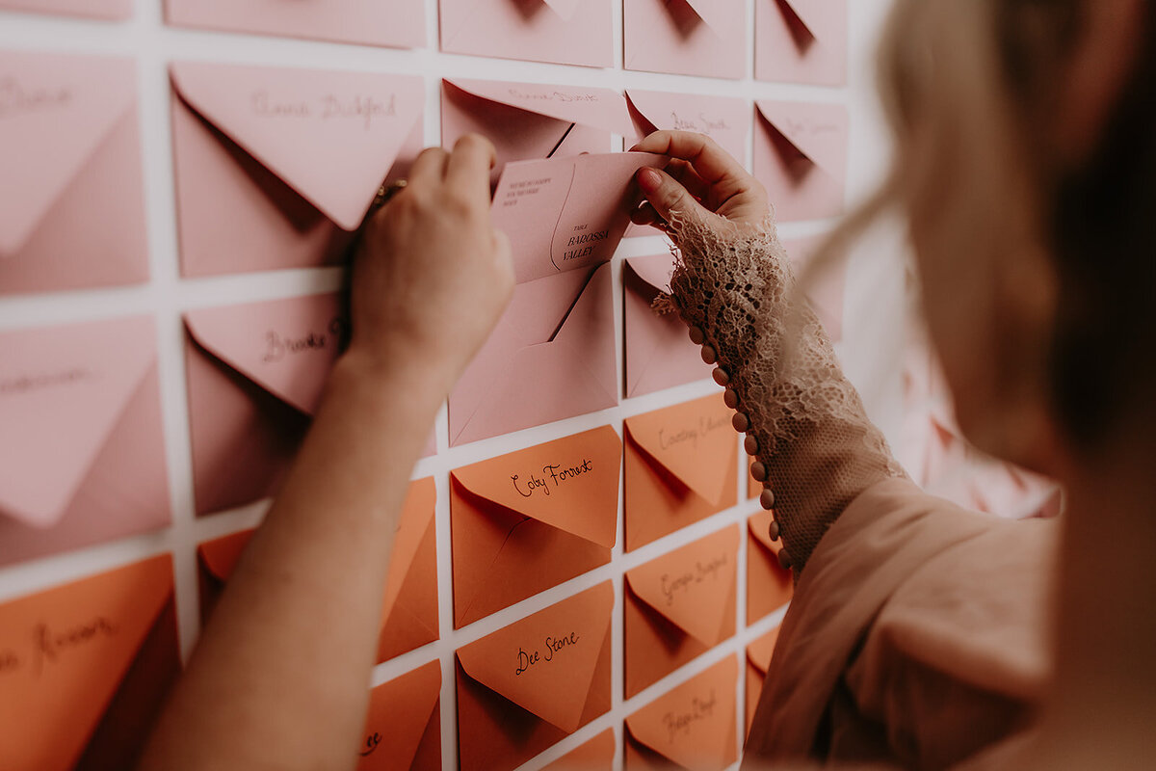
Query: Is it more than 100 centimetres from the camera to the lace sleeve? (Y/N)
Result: N.
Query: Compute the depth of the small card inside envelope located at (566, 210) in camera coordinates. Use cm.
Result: 64.0
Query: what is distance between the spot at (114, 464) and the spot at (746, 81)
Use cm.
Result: 52.3
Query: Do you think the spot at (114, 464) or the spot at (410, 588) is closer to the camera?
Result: spot at (114, 464)
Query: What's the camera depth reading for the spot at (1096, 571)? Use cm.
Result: 42.4
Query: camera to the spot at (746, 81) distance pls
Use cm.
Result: 80.5
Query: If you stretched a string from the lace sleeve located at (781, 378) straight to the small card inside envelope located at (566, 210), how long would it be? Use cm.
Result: 17.7
